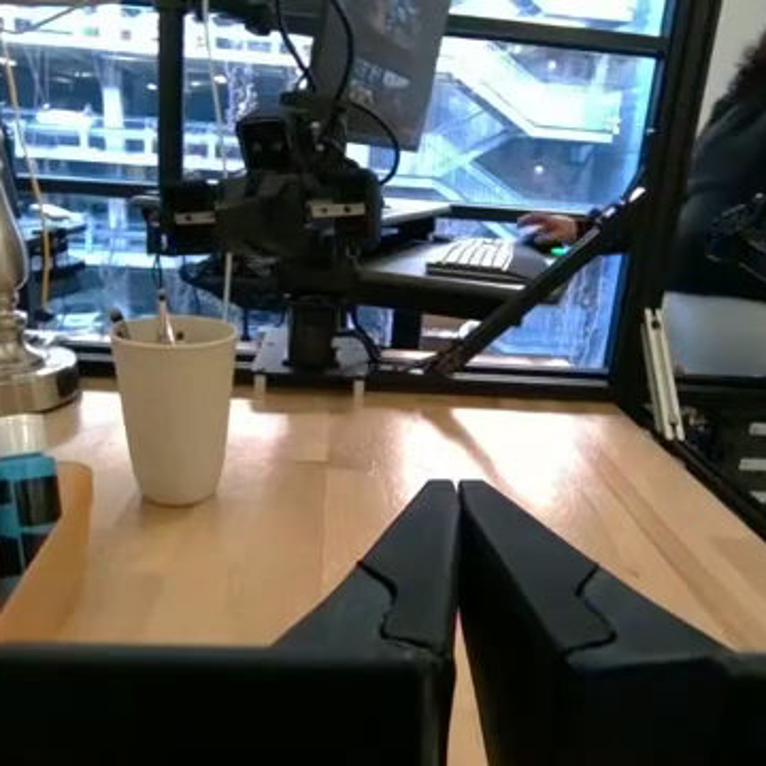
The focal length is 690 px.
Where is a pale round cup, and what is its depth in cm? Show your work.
Location: (175, 415)
Opposite edges: (158, 502), (176, 316)
Span in pixels = √((176 - 158)² + (502 - 316)²) = 187 px
Real span ≈ 13.6 cm
Depth = focal length × real span / span in pixels = 690 × 13.6 / 187 = 50.2 cm
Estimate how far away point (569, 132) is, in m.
3.436
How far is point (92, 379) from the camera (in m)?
0.737
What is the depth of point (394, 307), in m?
1.148
